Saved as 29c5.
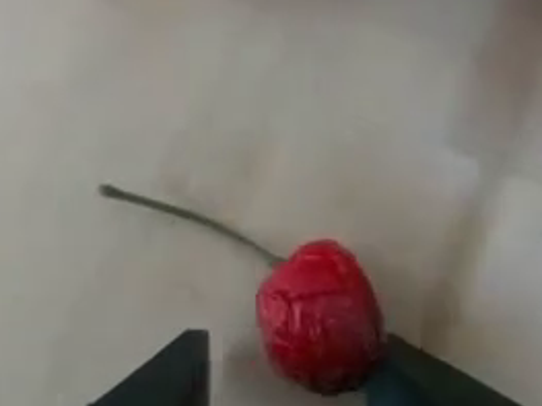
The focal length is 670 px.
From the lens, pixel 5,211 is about 11.4 cm away.
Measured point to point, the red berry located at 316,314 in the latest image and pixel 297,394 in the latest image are 2.6 cm apart.
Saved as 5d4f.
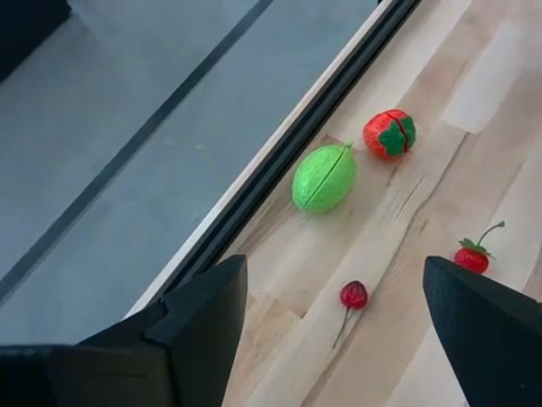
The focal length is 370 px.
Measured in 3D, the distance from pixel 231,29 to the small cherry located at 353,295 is 180.0 cm.
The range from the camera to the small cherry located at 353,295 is 28.4 cm.
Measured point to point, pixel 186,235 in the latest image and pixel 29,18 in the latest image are 160.3 cm apart.
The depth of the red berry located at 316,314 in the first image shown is 9.2 cm.
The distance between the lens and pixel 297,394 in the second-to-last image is 11.2 cm.
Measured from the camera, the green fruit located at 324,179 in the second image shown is 30.5 cm away.
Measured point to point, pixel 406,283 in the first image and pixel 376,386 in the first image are 2.1 cm apart.
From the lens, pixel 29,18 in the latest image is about 203.3 cm away.
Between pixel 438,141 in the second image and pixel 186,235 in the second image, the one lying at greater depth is pixel 186,235 in the second image.
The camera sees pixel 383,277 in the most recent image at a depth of 29.9 cm.
